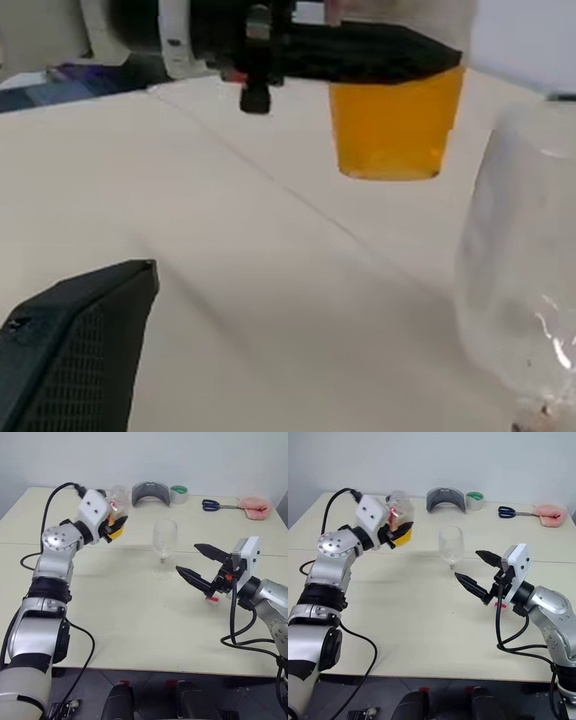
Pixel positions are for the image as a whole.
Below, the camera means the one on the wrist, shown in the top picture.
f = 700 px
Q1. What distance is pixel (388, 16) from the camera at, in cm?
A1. Depth: 26.5 cm.

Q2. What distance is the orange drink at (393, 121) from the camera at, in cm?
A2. Depth: 29.4 cm.

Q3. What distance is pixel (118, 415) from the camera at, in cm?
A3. Depth: 8.5 cm.

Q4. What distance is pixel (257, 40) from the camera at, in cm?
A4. Depth: 26.4 cm.

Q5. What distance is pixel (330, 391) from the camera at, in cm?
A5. Depth: 34.3 cm.

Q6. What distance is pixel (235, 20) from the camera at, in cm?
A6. Depth: 26.6 cm.

